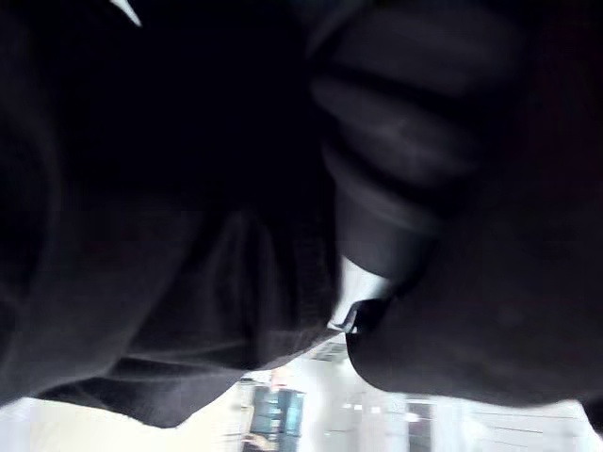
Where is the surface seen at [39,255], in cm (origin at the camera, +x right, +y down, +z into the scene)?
(-4.2, 0.3, 4.4)

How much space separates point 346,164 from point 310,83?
18 mm

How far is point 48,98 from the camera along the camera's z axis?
1.92 inches

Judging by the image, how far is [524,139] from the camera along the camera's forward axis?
4.5 cm

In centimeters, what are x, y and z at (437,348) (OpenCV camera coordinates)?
(2.8, 2.5, 6.2)

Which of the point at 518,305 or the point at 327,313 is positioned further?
the point at 327,313

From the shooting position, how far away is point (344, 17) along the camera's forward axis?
1.91 inches

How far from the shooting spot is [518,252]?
0.05m

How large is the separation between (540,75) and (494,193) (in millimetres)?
18

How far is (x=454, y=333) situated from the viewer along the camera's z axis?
58 mm

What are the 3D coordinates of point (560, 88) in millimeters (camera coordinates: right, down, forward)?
(36, -21, 40)

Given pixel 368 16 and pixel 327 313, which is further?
pixel 327 313

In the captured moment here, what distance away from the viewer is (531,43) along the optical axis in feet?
0.14

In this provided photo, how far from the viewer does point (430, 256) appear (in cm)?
6.0

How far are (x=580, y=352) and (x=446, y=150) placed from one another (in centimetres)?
5.7

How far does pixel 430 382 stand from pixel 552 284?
38 mm

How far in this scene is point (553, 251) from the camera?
4.4 centimetres

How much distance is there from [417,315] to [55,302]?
6.8 cm

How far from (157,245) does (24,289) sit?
0.02 metres

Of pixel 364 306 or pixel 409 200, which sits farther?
pixel 364 306

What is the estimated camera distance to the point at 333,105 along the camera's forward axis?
0.06 metres
